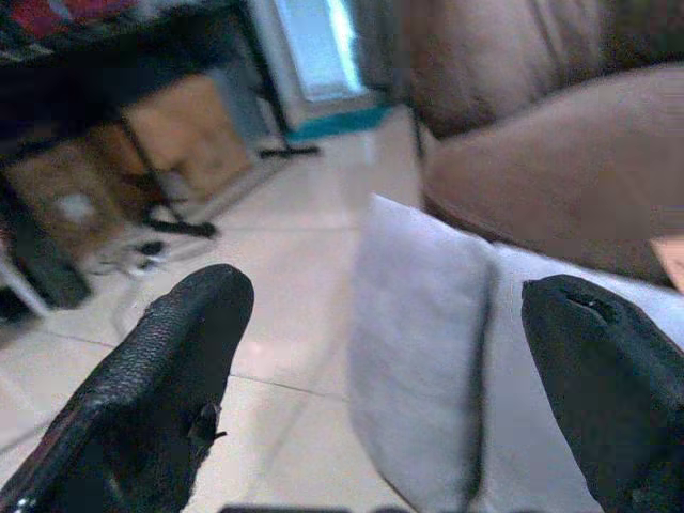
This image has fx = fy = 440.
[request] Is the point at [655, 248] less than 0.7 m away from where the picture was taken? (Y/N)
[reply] Y.
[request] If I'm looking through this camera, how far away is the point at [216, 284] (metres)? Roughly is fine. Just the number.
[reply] 0.08
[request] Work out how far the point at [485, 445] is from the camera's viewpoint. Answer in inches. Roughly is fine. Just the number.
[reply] 18
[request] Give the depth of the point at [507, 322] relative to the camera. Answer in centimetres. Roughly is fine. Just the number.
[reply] 41
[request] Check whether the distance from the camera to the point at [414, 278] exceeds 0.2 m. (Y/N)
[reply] Y.
